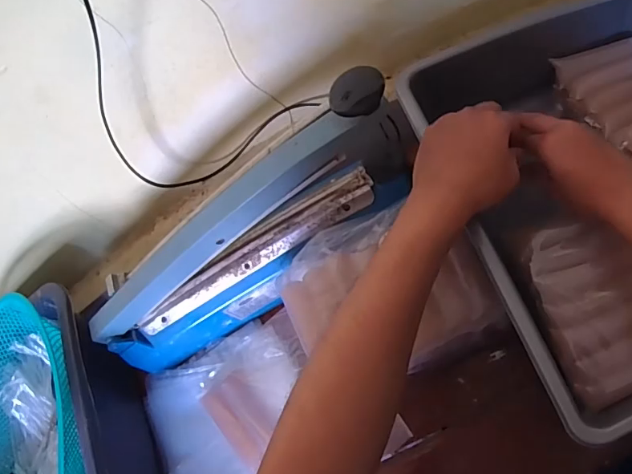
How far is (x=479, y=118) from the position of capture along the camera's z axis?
14.66 inches

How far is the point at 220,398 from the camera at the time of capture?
21.24 inches

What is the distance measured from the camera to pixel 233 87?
19.87 inches

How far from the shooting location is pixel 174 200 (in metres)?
0.610

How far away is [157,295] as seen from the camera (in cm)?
50.8

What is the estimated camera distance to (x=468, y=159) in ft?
1.159

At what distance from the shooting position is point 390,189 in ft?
1.533

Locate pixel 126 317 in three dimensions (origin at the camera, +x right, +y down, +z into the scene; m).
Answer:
(-0.214, 0.081, 0.512)

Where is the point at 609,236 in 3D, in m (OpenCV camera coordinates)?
(0.262, -0.005, 0.389)

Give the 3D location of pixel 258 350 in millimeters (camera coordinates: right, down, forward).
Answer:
(-68, 125, 549)

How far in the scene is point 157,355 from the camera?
560 mm

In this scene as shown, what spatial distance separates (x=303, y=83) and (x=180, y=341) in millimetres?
324

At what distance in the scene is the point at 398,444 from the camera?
17.64 inches

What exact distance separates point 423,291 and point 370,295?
0.042m
